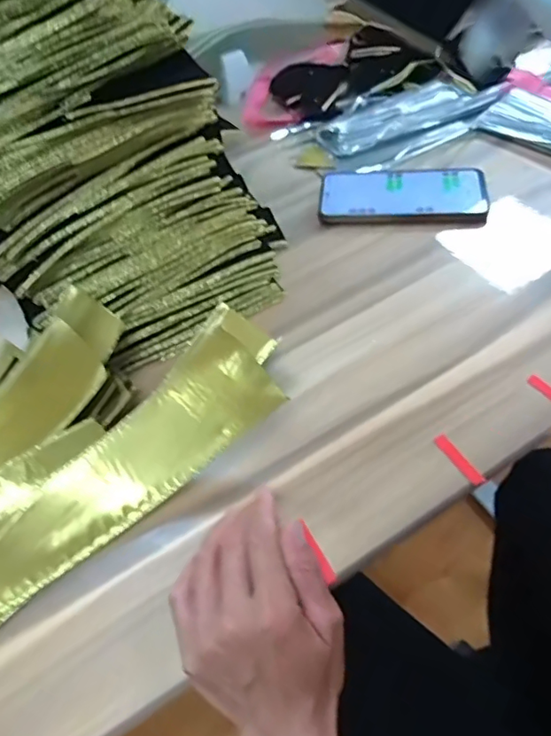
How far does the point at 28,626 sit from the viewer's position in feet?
1.11

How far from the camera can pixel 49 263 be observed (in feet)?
1.41

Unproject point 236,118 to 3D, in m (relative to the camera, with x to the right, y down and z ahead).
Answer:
(-0.055, -0.349, 0.740)

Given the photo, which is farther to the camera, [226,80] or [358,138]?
[226,80]

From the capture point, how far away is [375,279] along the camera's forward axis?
494 millimetres

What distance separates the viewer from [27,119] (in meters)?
0.37

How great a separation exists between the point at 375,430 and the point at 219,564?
0.16 m

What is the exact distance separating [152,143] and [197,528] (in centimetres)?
30.7

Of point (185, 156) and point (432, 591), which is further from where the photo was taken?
point (432, 591)

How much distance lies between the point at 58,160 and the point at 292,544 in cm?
31.4

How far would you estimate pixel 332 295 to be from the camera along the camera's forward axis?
491mm

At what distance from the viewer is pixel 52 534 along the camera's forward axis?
0.36 meters

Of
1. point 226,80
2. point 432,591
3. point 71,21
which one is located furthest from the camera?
point 432,591

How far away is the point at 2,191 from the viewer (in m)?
0.37

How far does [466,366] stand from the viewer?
0.42m

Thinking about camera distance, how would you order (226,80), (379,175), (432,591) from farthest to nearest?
(432,591)
(226,80)
(379,175)

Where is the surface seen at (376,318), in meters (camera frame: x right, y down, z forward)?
(0.089, -0.043, 0.463)

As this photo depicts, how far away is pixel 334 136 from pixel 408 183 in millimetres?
130

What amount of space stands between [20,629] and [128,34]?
42.1 cm

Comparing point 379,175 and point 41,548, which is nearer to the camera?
point 41,548

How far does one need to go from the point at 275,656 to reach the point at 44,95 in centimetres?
38.6

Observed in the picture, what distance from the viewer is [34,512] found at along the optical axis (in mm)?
362

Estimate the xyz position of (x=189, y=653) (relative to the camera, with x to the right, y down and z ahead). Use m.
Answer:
(-0.047, 0.154, 0.286)
